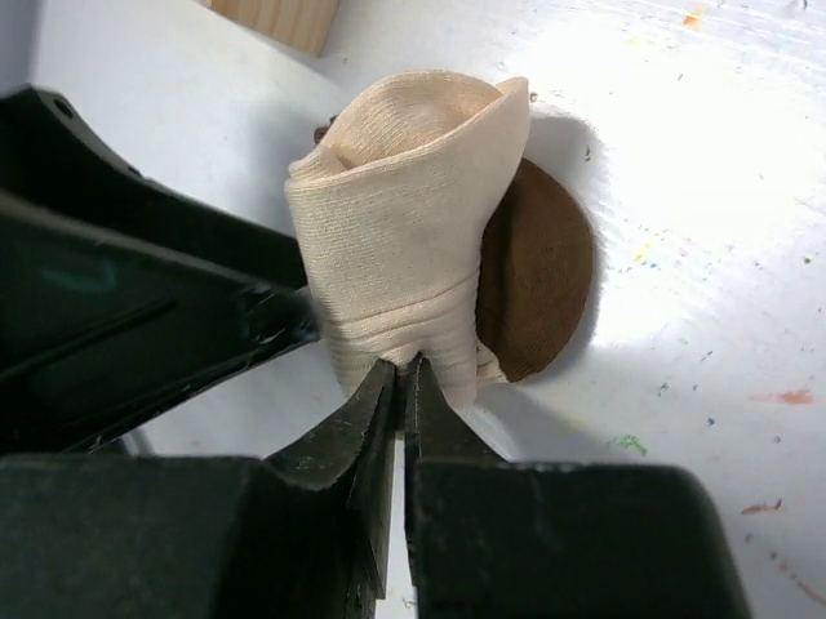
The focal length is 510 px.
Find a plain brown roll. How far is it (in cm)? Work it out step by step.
Position in the image: (537, 241)
Edge pixels: (526, 377), (545, 173)
Span in pixels = sqrt((545 - 526)^2 + (377 - 173)^2) = 205 px
Actual span: about 5.9 cm
Depth = focal length * actual span / span in pixels = 510 * 5.9 / 205 = 14.7 cm
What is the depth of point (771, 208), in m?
0.114
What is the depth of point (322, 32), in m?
0.203
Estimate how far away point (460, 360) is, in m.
0.146
